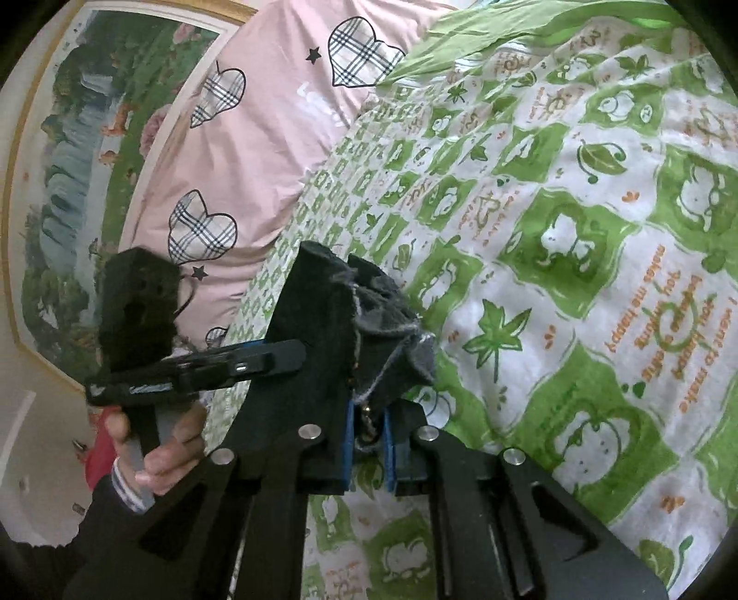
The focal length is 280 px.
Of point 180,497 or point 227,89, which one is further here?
point 227,89

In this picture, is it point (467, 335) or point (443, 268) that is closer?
point (467, 335)

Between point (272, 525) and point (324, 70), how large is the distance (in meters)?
0.706

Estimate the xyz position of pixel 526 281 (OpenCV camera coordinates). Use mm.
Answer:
(53, -8, 84)

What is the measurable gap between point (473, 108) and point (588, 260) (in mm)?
184

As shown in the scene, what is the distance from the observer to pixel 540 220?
0.085m

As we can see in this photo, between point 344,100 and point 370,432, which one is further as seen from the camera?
point 344,100

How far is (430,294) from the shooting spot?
0.423ft

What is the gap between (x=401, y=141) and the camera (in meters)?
0.273

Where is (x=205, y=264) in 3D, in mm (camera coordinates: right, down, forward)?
(-380, -95, 585)

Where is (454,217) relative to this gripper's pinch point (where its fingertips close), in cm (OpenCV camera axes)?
(4.4, -8.2, 1.0)

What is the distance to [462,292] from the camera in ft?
0.364

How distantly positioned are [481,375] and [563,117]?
130 mm

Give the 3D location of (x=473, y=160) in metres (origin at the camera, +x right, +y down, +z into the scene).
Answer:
(0.064, -0.086, 0.145)

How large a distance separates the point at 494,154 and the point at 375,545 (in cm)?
19.6

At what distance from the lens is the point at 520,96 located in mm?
128

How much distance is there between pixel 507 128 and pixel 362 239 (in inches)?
6.24

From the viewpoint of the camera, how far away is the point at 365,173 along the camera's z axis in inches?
13.12

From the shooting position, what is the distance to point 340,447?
0.075 m

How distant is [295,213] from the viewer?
565 millimetres

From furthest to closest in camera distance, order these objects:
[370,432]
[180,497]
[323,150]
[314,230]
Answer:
[323,150] > [314,230] > [370,432] > [180,497]

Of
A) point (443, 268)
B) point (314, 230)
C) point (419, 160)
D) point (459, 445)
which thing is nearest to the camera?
point (459, 445)

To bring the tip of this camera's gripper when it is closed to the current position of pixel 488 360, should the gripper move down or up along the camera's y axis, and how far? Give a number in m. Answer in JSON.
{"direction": "up", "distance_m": 0.018}

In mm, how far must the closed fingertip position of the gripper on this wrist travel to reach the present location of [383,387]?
34

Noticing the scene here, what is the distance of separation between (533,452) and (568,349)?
3.0cm

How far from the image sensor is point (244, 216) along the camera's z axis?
55.7 centimetres

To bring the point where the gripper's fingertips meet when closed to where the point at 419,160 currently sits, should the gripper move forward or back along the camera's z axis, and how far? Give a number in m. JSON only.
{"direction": "forward", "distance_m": 0.090}
